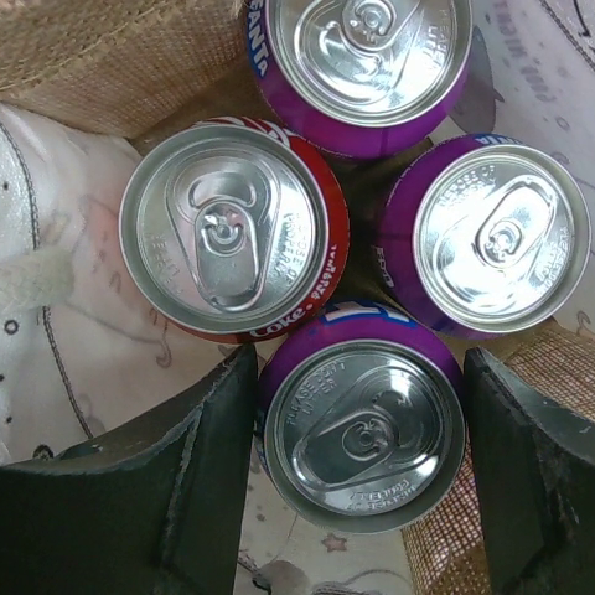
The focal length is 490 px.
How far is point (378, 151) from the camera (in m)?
0.140
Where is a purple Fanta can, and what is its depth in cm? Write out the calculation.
Pixel: (362, 74)
Edge pixels: (258, 79), (464, 79)
Apparent size = 464 − 258 = 206 px
Real size ≈ 5.6 cm
Depth = focal length × real size / apparent size = 490 × 5.6 / 206 = 13.3 cm
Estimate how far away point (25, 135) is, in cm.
11.0
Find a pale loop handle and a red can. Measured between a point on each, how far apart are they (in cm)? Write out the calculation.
Pale loop handle: pixel (37, 279), depth ≈ 10.4 cm
Red can: pixel (236, 229), depth ≈ 12.2 cm
Gap across the image ≈ 4.1 cm
Depth gap = 12.2 − 10.4 = 1.8 cm
Straight-line distance = √(gap across the image² + depth gap²) = √(4.1² + 1.8²) = 4.5 cm
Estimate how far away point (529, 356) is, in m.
0.224
